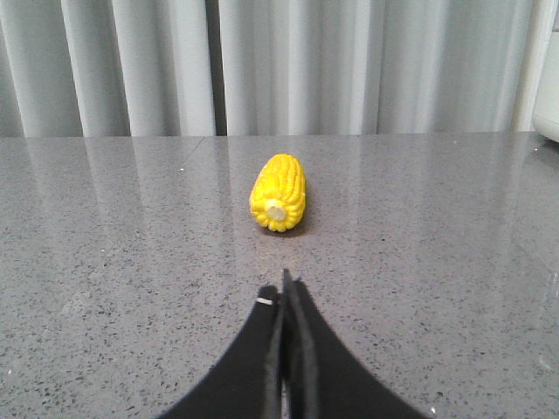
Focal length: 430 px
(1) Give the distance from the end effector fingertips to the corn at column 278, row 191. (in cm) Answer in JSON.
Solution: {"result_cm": 26.6}
